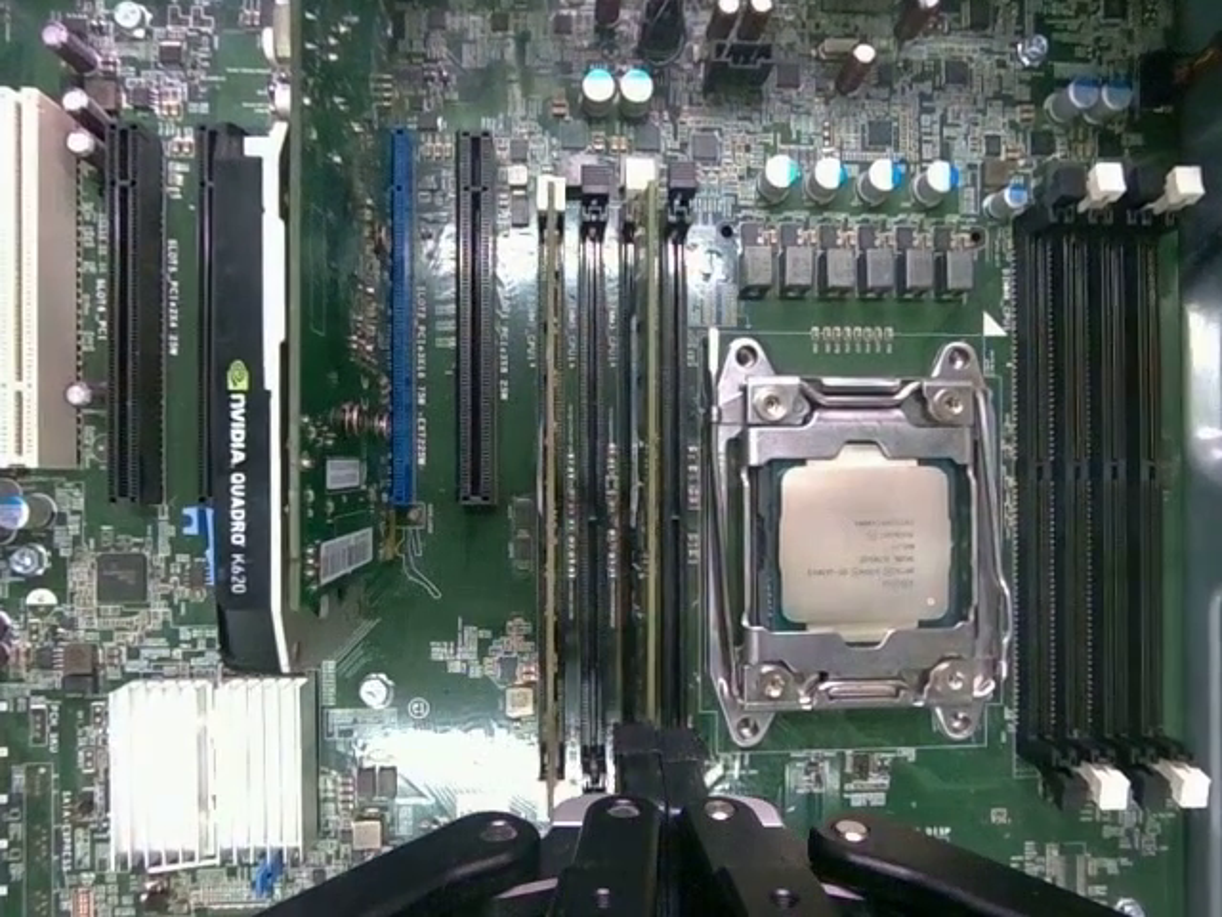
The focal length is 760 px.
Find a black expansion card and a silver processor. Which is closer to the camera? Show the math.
Black expansion card: at (247, 384), depth ≈ 11.8 cm
Silver processor: at (862, 549), depth ≈ 18.7 cm
Comparison: 11.8 < 18.7
Closer to the camera: black expansion card
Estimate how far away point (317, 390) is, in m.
0.13
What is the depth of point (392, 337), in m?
0.18
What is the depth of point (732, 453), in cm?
19.0
